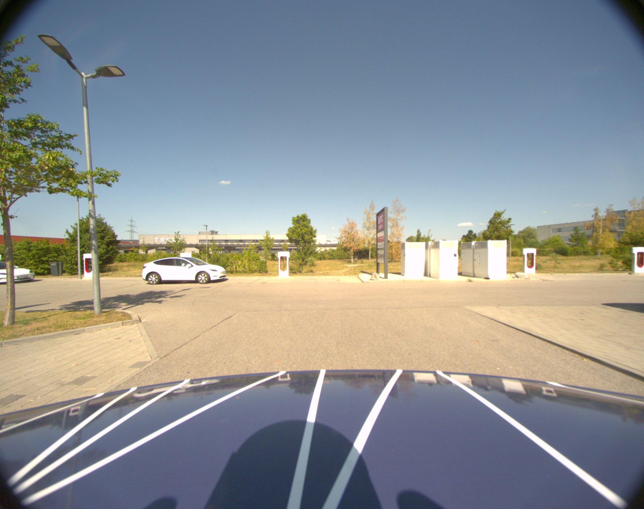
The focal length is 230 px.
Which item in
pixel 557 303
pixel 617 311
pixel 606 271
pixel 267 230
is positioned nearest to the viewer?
pixel 617 311

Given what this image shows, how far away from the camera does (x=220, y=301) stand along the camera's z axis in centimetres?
848

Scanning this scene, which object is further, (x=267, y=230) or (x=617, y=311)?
(x=267, y=230)

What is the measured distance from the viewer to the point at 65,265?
1871 centimetres

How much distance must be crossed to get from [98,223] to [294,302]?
2541cm

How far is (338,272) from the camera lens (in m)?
19.6

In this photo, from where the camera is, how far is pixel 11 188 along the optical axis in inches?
176

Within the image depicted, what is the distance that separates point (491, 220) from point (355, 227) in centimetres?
1565

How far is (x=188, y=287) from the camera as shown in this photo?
41.7 feet

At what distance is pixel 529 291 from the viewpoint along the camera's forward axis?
30.8 ft

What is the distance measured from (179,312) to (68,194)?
12.4ft

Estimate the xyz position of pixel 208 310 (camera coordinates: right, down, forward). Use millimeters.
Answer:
(-3534, 1650, 6951)

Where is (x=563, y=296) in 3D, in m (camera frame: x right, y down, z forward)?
(8.82, 1.44, 8.30)

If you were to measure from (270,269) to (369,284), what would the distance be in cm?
999

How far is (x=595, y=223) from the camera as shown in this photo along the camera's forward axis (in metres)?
35.5

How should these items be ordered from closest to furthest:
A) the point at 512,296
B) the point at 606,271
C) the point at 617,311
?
the point at 617,311
the point at 512,296
the point at 606,271

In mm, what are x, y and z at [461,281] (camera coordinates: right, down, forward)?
(7863, 1417, 12841)

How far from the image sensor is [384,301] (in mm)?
7728

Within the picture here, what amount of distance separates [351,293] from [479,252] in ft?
31.1

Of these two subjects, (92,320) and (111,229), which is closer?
(92,320)

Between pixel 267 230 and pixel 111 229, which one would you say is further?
pixel 267 230

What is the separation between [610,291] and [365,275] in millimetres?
11369

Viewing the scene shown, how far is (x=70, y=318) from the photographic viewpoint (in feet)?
19.7
